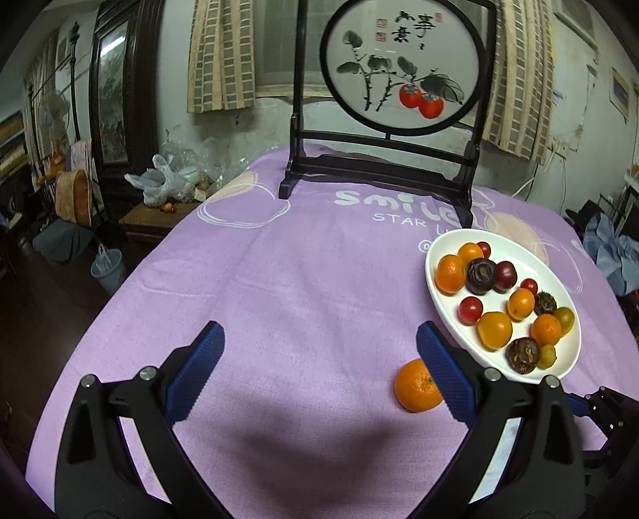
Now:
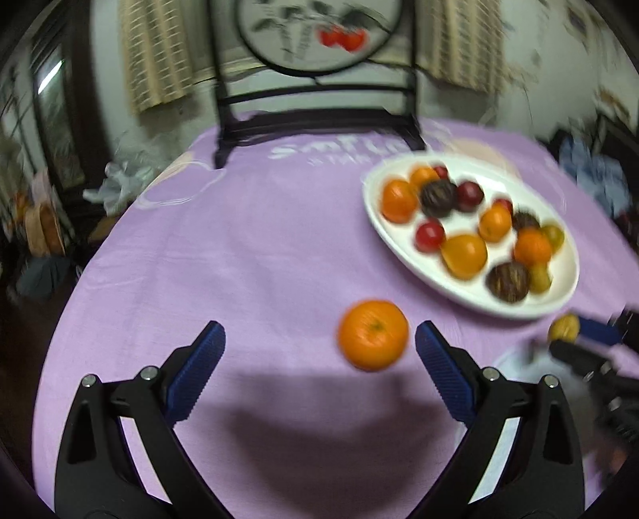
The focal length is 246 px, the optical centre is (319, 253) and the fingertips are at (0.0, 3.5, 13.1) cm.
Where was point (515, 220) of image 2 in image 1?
[537, 300]
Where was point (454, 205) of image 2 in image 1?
[492, 283]
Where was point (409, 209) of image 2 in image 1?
[459, 285]
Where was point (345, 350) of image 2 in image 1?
[400, 394]
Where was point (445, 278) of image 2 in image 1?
[478, 348]
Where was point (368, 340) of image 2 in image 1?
[422, 389]
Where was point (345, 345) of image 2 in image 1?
[401, 390]
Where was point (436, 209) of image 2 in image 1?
[478, 286]
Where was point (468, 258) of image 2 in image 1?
[498, 334]
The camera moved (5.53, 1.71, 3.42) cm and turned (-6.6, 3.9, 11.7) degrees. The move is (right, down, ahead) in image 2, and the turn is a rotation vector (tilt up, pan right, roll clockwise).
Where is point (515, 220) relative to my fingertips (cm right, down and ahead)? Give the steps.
Match in image 1: (537, 300)
Lens distortion: too large to triangulate
Estimated depth ≈ 21.3 cm
Right of the camera ≈ 22.5 cm
Down from the camera ≈ -3.7 cm
From the fingertips = (right, down, depth) - fingertips = (22.5, -3.7, 21.3) - (0.0, 3.5, 13.1) = (22.5, -7.2, 8.2) cm
Would the fingertips close on that exact spot? no
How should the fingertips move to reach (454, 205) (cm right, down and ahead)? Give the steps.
Match in image 1: (492, 283)
Lens distortion: too large to triangulate
Estimated depth ≈ 22.8 cm
Right of the camera ≈ 14.3 cm
Down from the camera ≈ -5.1 cm
From the fingertips = (right, down, depth) - fingertips = (14.3, -5.1, 22.8) - (0.0, 3.5, 13.1) = (14.3, -8.6, 9.7) cm
Would the fingertips close on that exact spot? no
